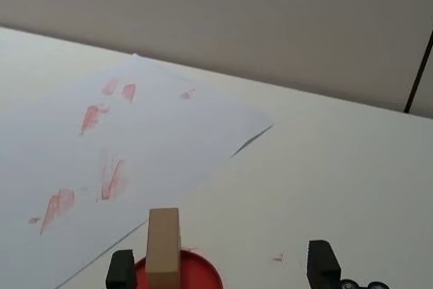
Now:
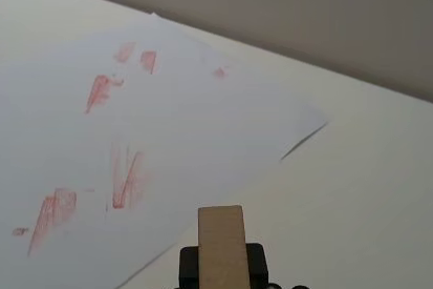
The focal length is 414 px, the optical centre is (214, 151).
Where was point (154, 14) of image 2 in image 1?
[135, 54]
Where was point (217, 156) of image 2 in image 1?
[181, 157]
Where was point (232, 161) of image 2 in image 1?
[193, 160]
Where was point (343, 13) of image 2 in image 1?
[280, 39]
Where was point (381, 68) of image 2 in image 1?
[317, 80]
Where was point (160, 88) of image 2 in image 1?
[138, 112]
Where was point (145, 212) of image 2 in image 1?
[125, 201]
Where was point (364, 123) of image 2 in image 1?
[301, 123]
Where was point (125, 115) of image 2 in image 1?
[110, 133]
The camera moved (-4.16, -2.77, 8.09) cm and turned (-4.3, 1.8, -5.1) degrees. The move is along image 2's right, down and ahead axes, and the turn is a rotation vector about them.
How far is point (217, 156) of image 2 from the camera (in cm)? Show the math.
Match in image 1: (181, 157)
Lens distortion: small
With the camera's turn undone = (181, 157) rotated by (4.3, -1.8, 5.1) degrees = (169, 122)
Disparity in x = 169 - 217 = -48 px
Pixels from centre = 169 - 214 = -45 px
Depth = (focal length · move right - pixels from centre · move ahead) / disparity = (414 · (-4.16) - (-45) · 8.09) / (-48) = (-1722.24 - (-364.05)) / (-48) = -1358.19 / (-48) = 28.3 cm
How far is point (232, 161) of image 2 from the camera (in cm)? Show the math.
Match in image 1: (193, 160)
Lens distortion: small
With the camera's turn undone = (193, 160) rotated by (4.3, -1.8, 5.1) degrees = (181, 126)
Disparity in x = 181 - 232 = -51 px
Pixels from centre = 181 - 214 = -33 px
Depth = (focal length · move right - pixels from centre · move ahead) / disparity = (414 · (-4.16) - (-33) · 8.09) / (-51) = (-1722.24 - (-266.97)) / (-51) = -1455.27 / (-51) = 28.5 cm
